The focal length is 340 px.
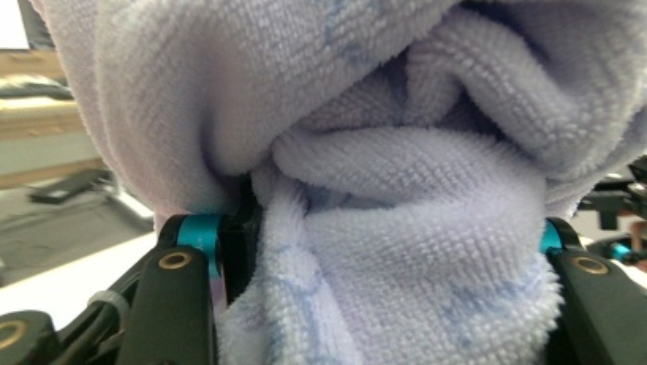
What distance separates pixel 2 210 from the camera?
1.761 m

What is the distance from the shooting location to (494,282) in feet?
0.198

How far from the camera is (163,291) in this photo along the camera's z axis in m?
0.063

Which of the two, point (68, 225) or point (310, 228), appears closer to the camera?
point (310, 228)

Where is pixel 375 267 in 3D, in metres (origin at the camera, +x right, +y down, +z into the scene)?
(0.010, 0.016, 0.064)

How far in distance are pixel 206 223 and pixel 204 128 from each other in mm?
24

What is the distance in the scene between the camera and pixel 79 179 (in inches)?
82.11

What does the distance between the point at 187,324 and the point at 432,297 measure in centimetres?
4.3

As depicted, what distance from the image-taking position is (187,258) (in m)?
0.073

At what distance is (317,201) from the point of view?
0.248 feet

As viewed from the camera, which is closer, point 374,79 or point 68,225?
point 374,79

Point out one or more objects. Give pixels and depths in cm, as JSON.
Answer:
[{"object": "cloth", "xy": [385, 190], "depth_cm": 6.4}]

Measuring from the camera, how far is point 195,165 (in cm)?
8.0

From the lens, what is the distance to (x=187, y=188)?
8.4 centimetres

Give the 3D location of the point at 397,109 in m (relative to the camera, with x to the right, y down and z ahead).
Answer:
(0.014, -0.014, 0.065)

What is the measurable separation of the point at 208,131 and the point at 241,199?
0.024m

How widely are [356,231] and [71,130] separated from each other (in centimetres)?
206.1

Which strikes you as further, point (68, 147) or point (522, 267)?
point (68, 147)
